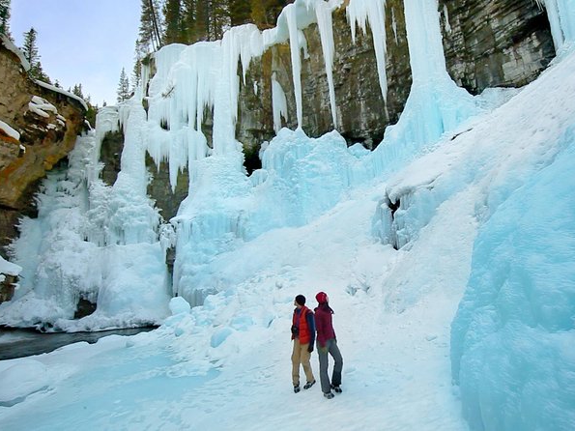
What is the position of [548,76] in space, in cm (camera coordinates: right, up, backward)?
(486, 258, -643)

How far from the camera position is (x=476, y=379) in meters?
2.87

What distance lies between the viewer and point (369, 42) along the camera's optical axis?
675 inches

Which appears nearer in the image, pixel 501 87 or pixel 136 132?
pixel 501 87

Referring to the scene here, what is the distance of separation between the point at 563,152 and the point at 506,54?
12458mm

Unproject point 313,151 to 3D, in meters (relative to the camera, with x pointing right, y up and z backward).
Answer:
(1.23, 3.03, -16.30)

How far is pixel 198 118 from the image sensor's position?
20796mm

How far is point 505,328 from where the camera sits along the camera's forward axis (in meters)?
2.84

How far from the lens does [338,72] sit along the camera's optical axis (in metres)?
18.1

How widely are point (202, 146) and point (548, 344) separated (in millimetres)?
19982

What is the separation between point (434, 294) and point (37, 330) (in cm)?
1970

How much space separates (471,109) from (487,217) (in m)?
9.24

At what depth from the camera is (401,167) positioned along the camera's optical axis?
14016 mm

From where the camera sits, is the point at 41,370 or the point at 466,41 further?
the point at 466,41

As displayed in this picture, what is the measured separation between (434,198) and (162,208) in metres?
16.9

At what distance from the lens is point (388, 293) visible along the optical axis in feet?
23.6

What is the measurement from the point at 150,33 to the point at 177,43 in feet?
35.4

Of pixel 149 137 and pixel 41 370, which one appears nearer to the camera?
pixel 41 370

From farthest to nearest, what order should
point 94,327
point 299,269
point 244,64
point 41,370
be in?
point 244,64, point 94,327, point 299,269, point 41,370

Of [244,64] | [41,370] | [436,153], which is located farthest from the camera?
[244,64]

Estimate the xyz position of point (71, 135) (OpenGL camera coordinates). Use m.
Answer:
(-13.37, 4.95, -21.42)

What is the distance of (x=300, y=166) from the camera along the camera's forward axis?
631 inches

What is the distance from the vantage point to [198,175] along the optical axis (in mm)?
19796
